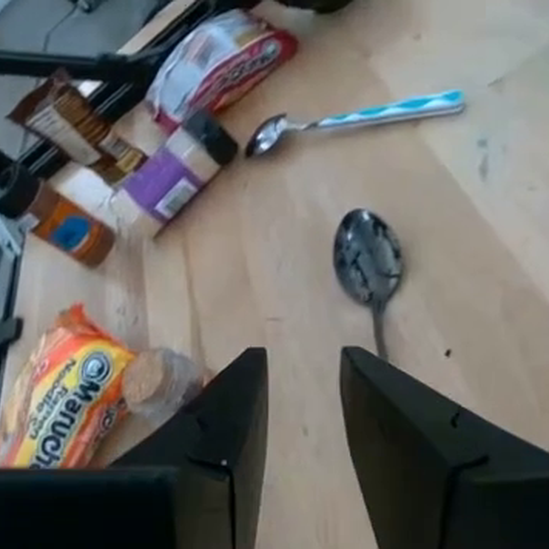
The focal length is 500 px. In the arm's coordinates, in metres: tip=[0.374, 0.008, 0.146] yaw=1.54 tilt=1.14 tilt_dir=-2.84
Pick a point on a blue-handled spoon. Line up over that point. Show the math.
Blue-handled spoon: pixel (352, 119)
Spot straight below the gripper: (485, 507)
Error right in the image ≈ -0.012 m
Error up in the image ≈ 0.248 m
Image right, in the arm's axes = (cos(yaw), sin(yaw)) = (cos(1.54), sin(1.54)) = (0.031, 1.000)
Image up, in the arm's axes = (-sin(yaw), cos(yaw)) = (-1.000, 0.031)
Move = error right × image right + error up × image up = -0.012 × (0.031, 1.000) + 0.248 × (-1.000, 0.031) = (-0.248, -0.004) m
Goal = tip + move = (0.374, 0.008) + (-0.248, -0.004) = (0.126, 0.004) m
Distance to move = √((-0.248)² + (-0.004)²) = 0.248 m
Lined up before the move (within 0.02 m)? 0.248 ≥ 0.02, so no
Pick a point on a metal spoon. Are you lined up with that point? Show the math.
Metal spoon: pixel (366, 253)
Spot straight below the gripper: (485, 507)
Error right in the image ≈ -0.020 m
Error up in the image ≈ 0.127 m
Image right, in the arm's axes = (cos(yaw), sin(yaw)) = (cos(1.54), sin(1.54)) = (0.031, 1.000)
Image up, in the arm's axes = (-sin(yaw), cos(yaw)) = (-1.000, 0.031)
Move = error right × image right + error up × image up = -0.020 × (0.031, 1.000) + 0.127 × (-1.000, 0.031) = (-0.128, -0.016) m
Goal = tip + move = (0.374, 0.008) + (-0.128, -0.016) = (0.246, -0.008) m
Distance to move = √((-0.128)² + (-0.016)²) = 0.129 m
Lined up (within 0.02 m)? 0.129 ≥ 0.02, so no
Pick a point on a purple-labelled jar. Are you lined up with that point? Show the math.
Purple-labelled jar: pixel (175, 176)
Spot straight below the gripper: (485, 507)
Error right in the image ≈ -0.152 m
Error up in the image ≈ 0.259 m
Image right, in the arm's axes = (cos(yaw), sin(yaw)) = (cos(1.54), sin(1.54)) = (0.031, 1.000)
Image up, in the arm's axes = (-sin(yaw), cos(yaw)) = (-1.000, 0.031)
Move = error right × image right + error up × image up = -0.152 × (0.031, 1.000) + 0.259 × (-1.000, 0.031) = (-0.264, -0.144) m
Goal = tip + move = (0.374, 0.008) + (-0.264, -0.144) = (0.110, -0.136) m
Distance to move = √((-0.264)² + (-0.144)²) = 0.301 m
Lined up (within 0.02 m)? 0.301 ≥ 0.02, so no
